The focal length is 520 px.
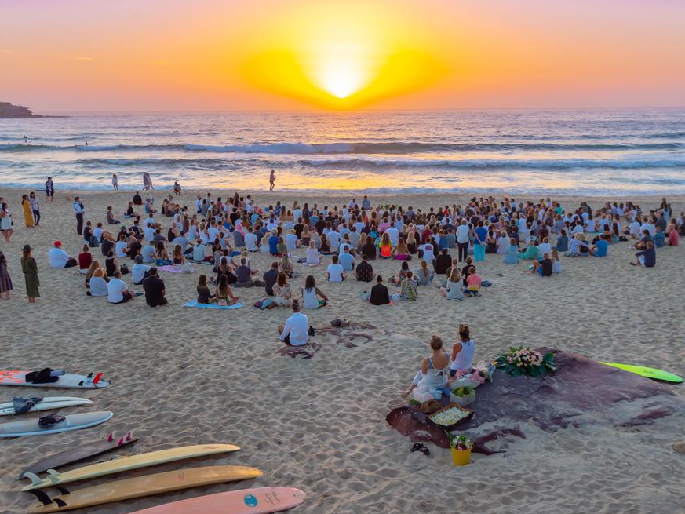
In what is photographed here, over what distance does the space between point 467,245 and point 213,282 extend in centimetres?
819

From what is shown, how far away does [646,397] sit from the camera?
7420 millimetres

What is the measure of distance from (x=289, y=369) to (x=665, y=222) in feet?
55.6

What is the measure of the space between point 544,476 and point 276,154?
57.9 meters

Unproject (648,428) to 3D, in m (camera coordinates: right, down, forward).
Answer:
(4.05, 2.26, 6.82)

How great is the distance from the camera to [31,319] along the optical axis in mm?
11330

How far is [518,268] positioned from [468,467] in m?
10.6

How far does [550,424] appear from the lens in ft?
22.4

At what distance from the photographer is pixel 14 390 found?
8073mm

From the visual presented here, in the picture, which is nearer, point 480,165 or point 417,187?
point 417,187

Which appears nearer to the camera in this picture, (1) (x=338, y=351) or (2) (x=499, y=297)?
(1) (x=338, y=351)

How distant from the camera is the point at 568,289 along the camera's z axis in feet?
44.4

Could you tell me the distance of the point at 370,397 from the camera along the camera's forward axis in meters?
7.86

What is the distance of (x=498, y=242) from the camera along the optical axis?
17721 mm

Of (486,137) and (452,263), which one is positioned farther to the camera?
(486,137)

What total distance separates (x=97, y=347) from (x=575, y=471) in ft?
27.4

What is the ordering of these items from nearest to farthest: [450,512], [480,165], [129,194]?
[450,512] → [129,194] → [480,165]

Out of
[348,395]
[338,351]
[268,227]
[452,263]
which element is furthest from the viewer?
[268,227]

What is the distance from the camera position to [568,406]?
23.5ft

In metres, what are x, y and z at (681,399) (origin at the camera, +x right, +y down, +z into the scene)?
(4.92, 2.08, 7.50)

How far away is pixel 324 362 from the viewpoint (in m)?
9.05

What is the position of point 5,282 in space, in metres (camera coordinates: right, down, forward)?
(-8.08, 0.62, 12.47)

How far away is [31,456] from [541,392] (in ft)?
22.4
